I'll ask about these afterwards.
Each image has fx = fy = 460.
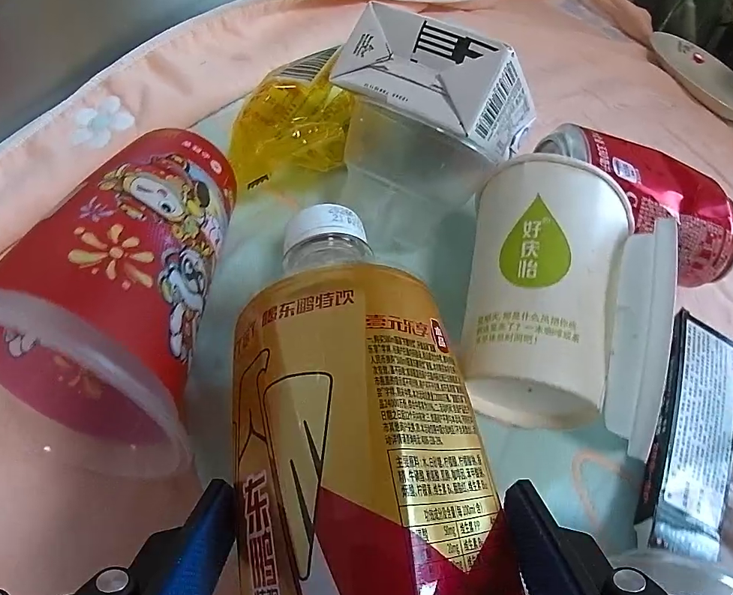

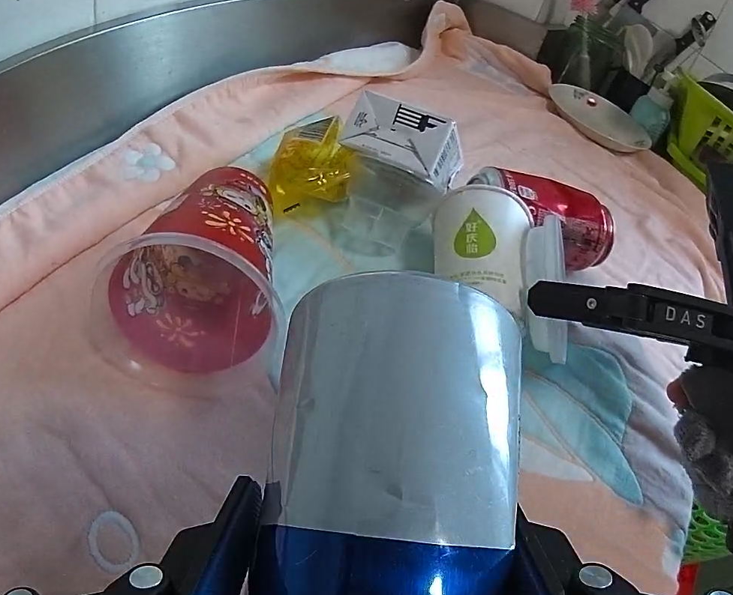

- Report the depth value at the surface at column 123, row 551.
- Approximately 156 millimetres.
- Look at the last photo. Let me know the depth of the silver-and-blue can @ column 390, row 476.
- Approximately 81 millimetres.
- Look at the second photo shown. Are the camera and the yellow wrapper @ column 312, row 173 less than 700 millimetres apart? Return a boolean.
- True
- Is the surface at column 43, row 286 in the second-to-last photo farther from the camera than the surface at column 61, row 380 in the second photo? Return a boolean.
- False
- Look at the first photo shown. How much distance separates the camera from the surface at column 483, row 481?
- Approximately 96 millimetres.
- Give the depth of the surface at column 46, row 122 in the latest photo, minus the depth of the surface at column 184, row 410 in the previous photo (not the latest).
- 101 millimetres.
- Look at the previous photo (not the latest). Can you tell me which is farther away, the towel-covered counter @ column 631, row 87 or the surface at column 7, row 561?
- The towel-covered counter @ column 631, row 87.
